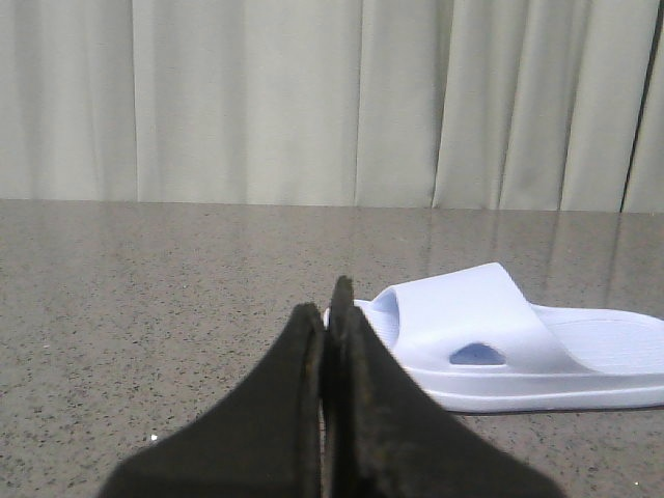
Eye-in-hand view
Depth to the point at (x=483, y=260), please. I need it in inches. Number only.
21.5
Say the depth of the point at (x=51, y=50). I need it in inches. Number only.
26.7
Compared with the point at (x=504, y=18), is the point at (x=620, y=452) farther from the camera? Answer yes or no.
no
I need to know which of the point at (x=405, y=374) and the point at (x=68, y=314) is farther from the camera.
point at (x=68, y=314)
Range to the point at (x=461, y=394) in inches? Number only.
11.4
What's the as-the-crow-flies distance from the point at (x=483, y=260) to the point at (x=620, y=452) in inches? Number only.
11.7
